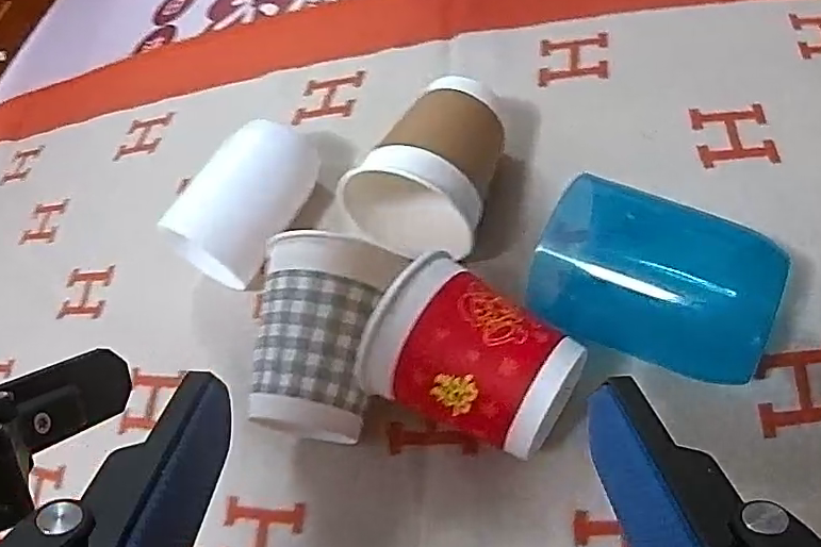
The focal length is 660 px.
Viewing this image upside down (turned, not mirrored), which side of the brown paper cup near (416,191) is the blue plastic cup near (676,286) on, left or right? Answer: left
Which way would a fan aimed from the red paper cup near (445,349) at the white cup near (257,181) push the air, left or right as seen by the camera? Answer: left
Suppose someone insists the red paper cup near (445,349) is not closer to the camera than the white cup near (257,181). Are they right or wrong? Answer: wrong
To bring the white cup near (257,181) horizontally closer to the blue plastic cup near (676,286), is moving it leftward in the image the wrong way? Answer: yes
